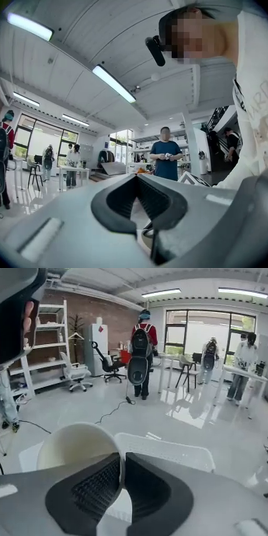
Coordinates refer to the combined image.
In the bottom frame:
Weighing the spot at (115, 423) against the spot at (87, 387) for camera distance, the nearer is the spot at (115, 423).
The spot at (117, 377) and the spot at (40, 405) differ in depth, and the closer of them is the spot at (40, 405).
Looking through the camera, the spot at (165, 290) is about two hundred forty centimetres away.
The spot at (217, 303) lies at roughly two hundred eighty-four centimetres from the camera.
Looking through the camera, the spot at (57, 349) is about two hundred fifty-nine centimetres away.
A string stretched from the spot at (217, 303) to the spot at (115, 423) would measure five hundred one centimetres.
